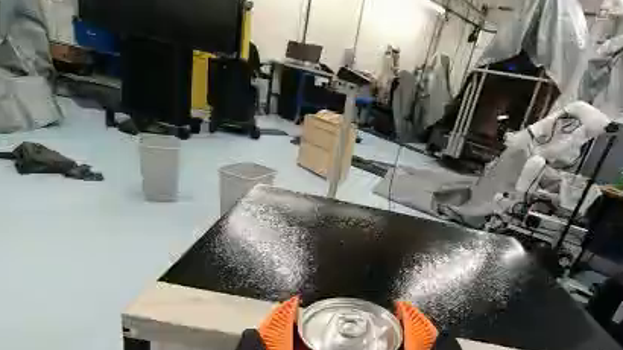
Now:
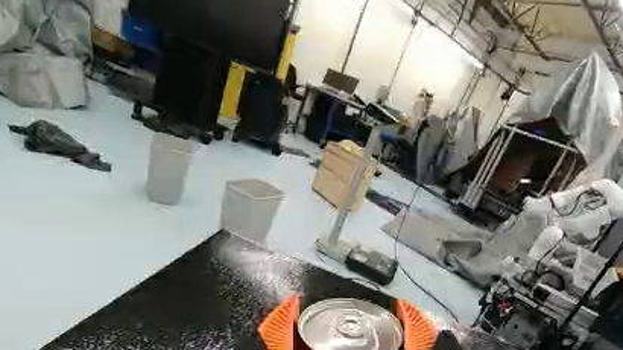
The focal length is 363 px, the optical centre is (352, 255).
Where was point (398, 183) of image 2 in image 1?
[380, 145]
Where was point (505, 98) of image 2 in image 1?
[472, 40]
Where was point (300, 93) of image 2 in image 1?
[266, 71]
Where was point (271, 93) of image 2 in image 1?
[238, 76]
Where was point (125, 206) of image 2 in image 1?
[127, 209]
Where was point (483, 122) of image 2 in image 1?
[454, 69]
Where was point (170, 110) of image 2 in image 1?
[142, 111]
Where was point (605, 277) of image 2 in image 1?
[589, 194]
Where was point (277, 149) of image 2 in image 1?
[255, 133]
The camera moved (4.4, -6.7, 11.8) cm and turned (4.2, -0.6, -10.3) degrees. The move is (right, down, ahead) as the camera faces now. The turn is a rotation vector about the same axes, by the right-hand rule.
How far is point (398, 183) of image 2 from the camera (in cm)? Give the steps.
Match in image 1: (380, 145)
Lens distortion: small
With the camera's turn undone = (380, 145) rotated by (-4.2, 0.6, 10.3) degrees = (400, 180)
Parallax in y = 180 - 183 = -3 px, too small to triangulate
Depth by eye ≈ 637.3 cm
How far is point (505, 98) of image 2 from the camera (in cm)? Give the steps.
Match in image 1: (472, 40)
Lens distortion: small
With the camera's turn undone = (472, 40) rotated by (-4.2, 0.6, 10.3) degrees = (505, 98)
Parallax in x = 505 - 505 = 0 px, too small to triangulate
Depth by eye ≈ 824.0 cm
